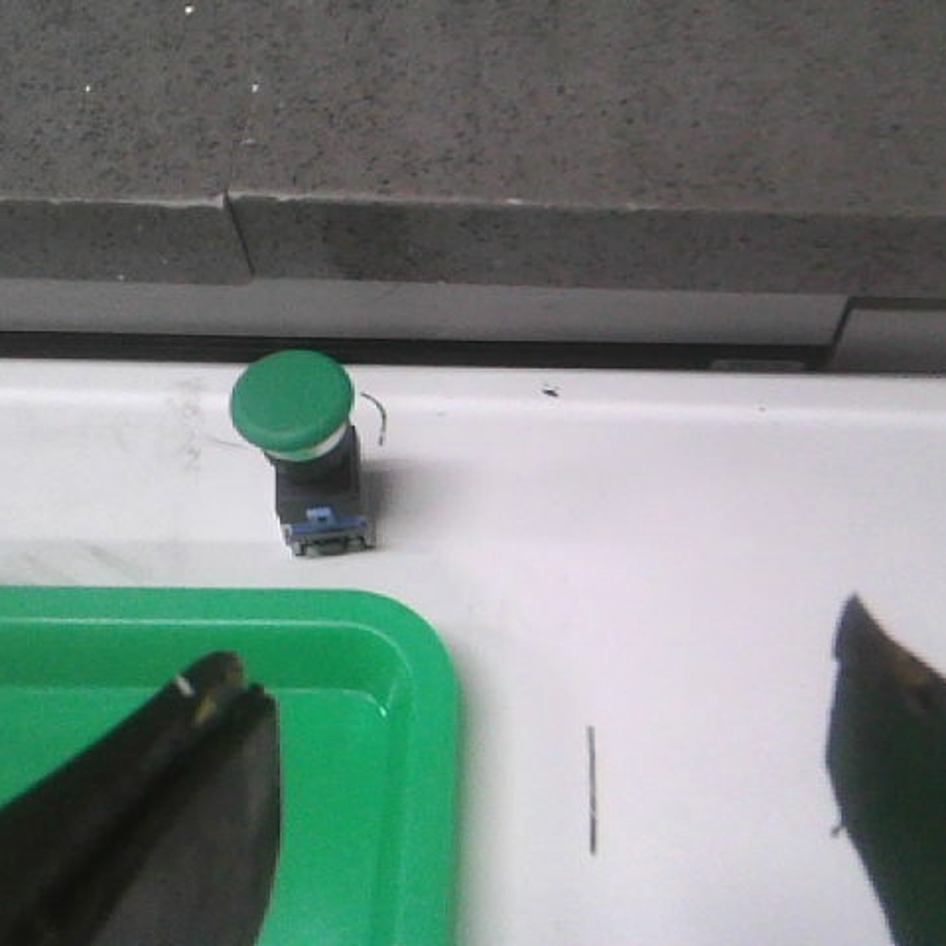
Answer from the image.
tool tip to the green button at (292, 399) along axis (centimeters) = 18.8
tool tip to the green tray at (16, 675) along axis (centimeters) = 17.0
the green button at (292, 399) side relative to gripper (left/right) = left
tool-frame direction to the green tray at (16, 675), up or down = down
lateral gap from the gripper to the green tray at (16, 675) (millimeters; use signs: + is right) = -168
